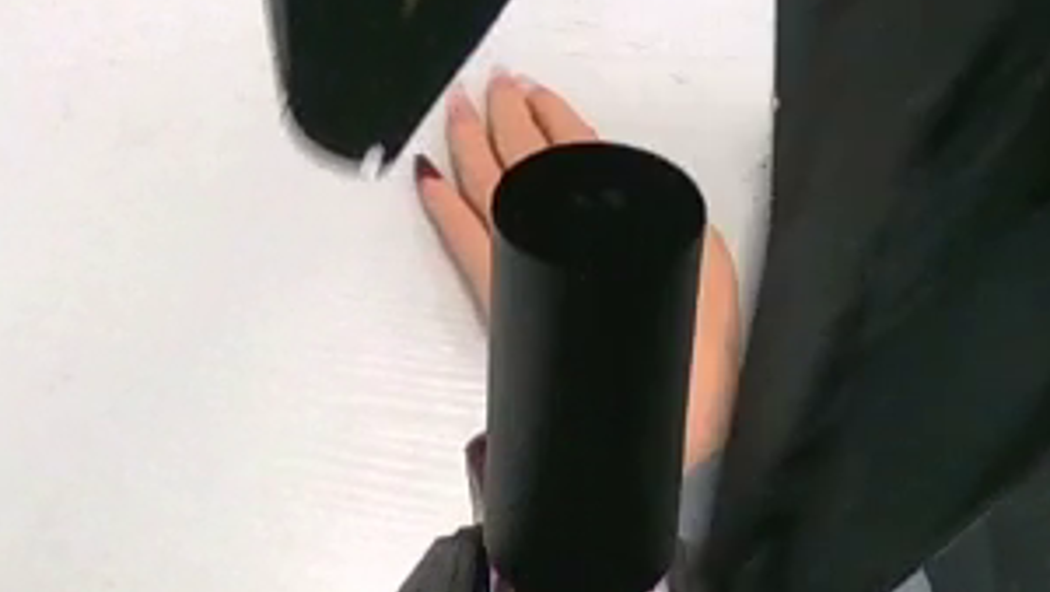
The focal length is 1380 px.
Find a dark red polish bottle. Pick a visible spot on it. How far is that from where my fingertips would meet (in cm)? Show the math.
Where the fingertips would meet: at (577, 572), depth ≈ 14.9 cm
Dark red polish bottle: at (596, 225), depth ≈ 9.1 cm
Ahead = object depth − fingertip depth = 9.1 − 14.9 = -5.8 cm
Right of the fingertips ≈ 0.2 cm
Down from the fingertips ≈ -2.9 cm
Total distance = √(ahead² + right² + down²) = √((-5.8)² + 0.2² + (-2.9)²) = 6.5 cm
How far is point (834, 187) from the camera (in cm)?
6.6
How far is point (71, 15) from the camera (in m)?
0.529
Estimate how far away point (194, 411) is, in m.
0.445
